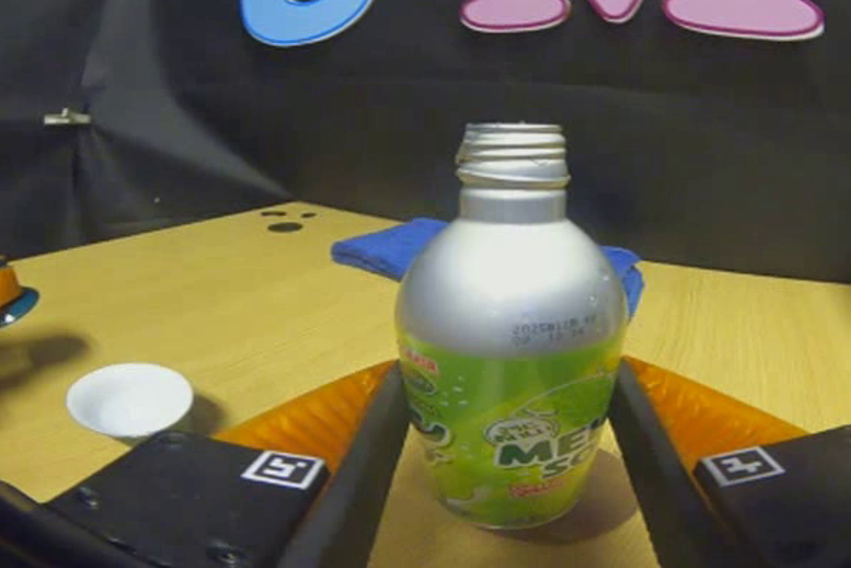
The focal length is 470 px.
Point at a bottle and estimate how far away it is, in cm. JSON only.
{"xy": [513, 294], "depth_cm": 10.6}
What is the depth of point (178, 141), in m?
0.769
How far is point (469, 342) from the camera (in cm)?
10.6
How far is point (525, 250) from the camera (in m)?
0.111
